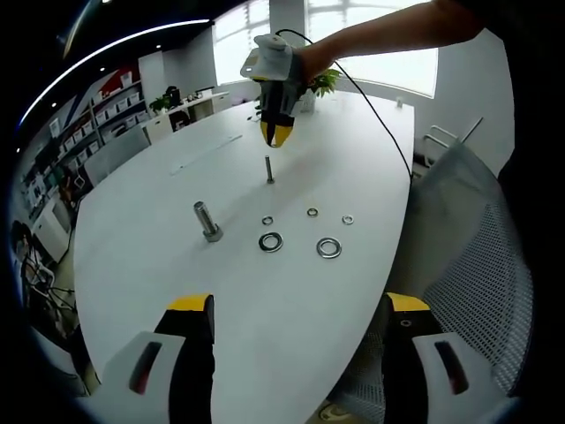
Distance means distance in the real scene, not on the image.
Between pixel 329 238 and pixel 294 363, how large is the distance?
0.18 meters

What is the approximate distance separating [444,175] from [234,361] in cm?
43.6

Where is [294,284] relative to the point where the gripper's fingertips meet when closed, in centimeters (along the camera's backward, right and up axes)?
(-10.3, -0.2, -2.5)

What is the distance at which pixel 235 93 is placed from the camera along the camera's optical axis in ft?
9.58

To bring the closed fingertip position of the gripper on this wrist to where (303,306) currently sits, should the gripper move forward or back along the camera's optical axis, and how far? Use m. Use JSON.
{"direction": "forward", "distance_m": 0.081}

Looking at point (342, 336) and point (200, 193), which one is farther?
point (200, 193)

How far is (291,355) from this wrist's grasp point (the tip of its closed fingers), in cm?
9.5

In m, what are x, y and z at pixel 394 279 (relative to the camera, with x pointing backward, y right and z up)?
(-0.219, 0.139, -0.087)

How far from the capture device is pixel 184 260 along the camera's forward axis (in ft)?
0.81

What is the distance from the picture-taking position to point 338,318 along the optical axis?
183 millimetres

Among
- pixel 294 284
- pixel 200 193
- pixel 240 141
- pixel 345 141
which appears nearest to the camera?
pixel 294 284

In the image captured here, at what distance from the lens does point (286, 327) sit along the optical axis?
0.18 meters

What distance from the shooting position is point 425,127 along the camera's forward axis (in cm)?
166.8

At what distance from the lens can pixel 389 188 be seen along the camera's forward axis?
352 mm

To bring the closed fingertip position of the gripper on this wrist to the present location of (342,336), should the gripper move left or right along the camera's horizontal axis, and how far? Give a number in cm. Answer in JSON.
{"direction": "right", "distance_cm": 5.0}

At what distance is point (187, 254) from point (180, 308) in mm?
201

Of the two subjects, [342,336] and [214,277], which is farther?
[214,277]

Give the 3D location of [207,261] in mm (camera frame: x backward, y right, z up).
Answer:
(-247, -124, -65)

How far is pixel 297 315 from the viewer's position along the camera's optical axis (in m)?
0.19

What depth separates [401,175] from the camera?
39.0 cm

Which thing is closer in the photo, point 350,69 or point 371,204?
point 371,204

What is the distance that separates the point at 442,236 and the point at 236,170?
445 mm

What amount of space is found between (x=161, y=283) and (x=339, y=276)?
0.838 ft

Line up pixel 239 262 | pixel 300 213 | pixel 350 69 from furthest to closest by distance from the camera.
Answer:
pixel 350 69
pixel 300 213
pixel 239 262

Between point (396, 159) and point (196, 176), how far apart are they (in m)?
0.55

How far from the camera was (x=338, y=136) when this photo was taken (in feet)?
1.87

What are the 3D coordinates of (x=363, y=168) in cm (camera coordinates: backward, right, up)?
(-41.3, 16.8, 11.4)
